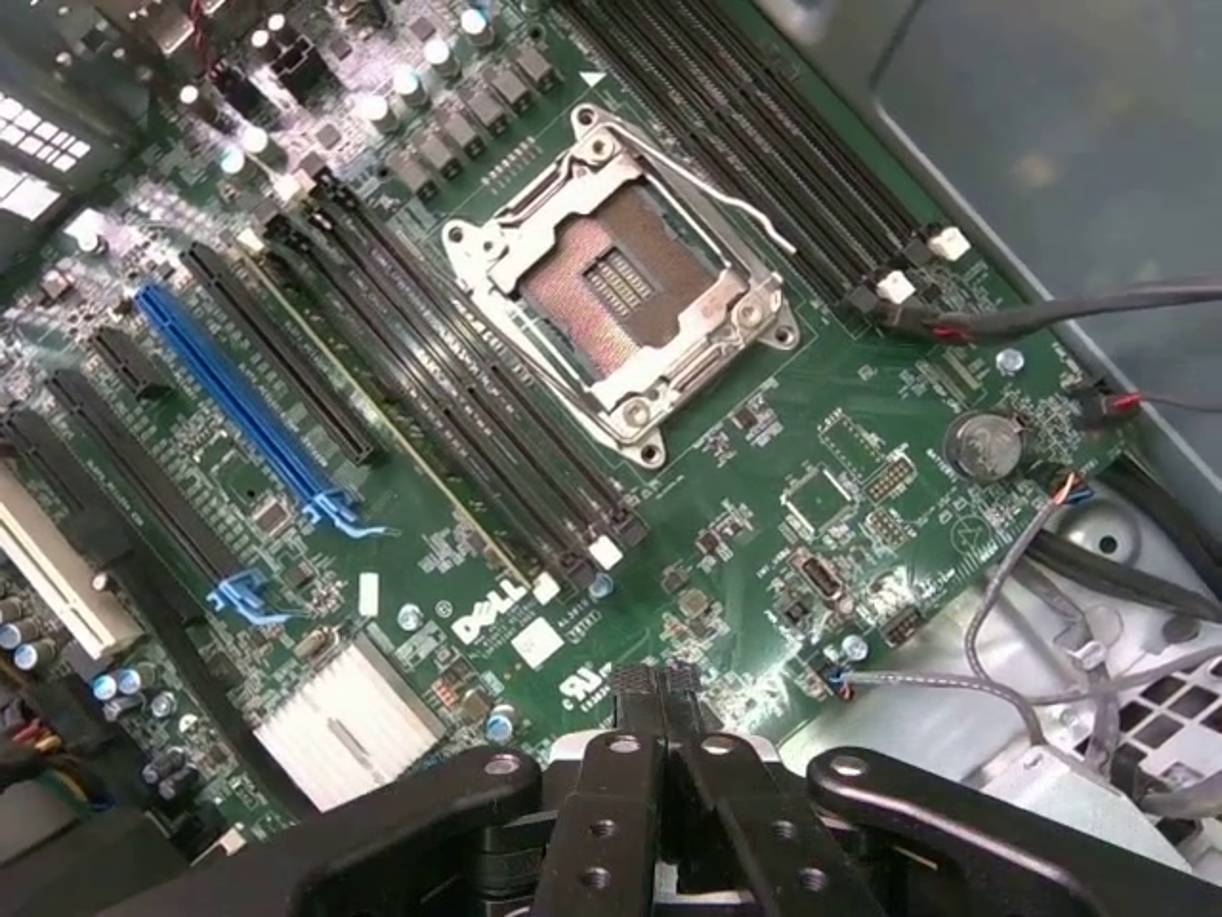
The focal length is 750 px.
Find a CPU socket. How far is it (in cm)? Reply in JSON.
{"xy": [613, 272], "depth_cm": 24.0}
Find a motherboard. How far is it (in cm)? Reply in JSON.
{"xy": [461, 381], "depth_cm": 24.2}
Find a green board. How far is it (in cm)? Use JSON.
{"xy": [808, 457], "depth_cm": 23.7}
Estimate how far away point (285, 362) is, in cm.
23.7
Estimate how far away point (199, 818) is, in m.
0.24
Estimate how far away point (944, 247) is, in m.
0.22
